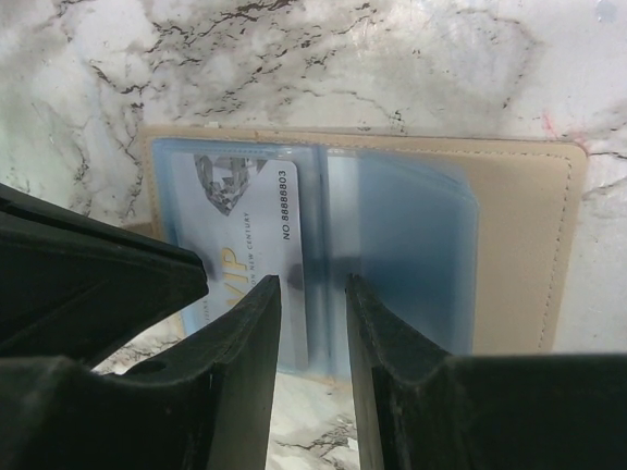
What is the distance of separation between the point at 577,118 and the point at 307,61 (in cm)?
7.9

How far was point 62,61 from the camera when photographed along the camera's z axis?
184mm

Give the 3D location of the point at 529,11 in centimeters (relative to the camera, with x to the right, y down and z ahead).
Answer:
(5.4, -5.6, 10.3)

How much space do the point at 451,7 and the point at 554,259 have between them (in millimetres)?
77

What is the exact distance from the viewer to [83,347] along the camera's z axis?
14.4cm

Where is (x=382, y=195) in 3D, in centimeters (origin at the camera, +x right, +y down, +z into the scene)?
(2.2, -1.3, 13.8)

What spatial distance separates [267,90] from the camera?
14.5 centimetres

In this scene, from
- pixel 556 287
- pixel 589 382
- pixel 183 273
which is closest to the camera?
pixel 589 382

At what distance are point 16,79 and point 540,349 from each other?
0.816 feet

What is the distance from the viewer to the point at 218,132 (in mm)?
159

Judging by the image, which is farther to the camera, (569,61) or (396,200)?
(396,200)

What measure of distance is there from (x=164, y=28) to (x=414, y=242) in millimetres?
117

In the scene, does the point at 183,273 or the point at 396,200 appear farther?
the point at 183,273

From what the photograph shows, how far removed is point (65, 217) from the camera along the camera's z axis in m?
0.140

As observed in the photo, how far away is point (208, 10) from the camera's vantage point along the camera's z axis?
0.472 feet

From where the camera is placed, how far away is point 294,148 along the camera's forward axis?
0.146 m

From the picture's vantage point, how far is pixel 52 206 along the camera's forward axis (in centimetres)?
14.2

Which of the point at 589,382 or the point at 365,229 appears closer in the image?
the point at 589,382

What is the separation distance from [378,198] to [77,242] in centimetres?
9.4

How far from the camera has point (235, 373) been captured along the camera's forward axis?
76 mm

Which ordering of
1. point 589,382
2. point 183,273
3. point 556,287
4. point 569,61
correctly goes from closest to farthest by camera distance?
point 589,382 → point 569,61 → point 556,287 → point 183,273

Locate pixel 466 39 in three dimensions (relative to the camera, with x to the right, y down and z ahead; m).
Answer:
(0.041, -0.052, 0.112)

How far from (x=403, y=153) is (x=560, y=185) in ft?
0.147
